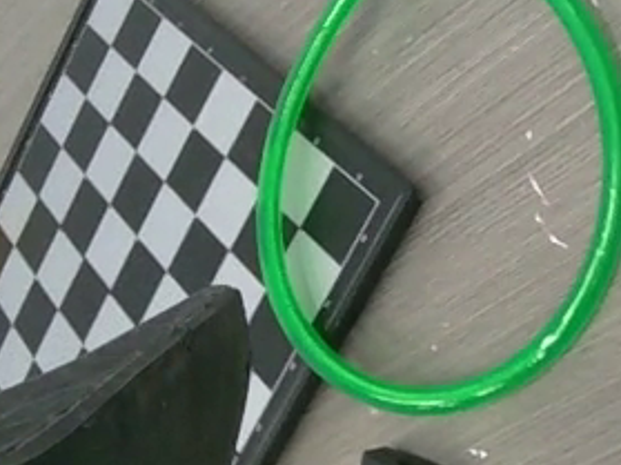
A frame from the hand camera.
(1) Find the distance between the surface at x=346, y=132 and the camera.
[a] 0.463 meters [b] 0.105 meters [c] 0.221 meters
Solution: a
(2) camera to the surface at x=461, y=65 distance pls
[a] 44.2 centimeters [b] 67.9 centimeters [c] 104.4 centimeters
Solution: a
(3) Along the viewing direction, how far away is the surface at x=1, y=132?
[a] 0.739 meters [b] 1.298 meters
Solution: a
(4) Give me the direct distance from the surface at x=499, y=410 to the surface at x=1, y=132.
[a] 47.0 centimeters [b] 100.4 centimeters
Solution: a
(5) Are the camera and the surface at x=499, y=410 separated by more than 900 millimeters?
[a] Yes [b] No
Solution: b
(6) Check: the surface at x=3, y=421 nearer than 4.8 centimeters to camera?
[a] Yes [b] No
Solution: b
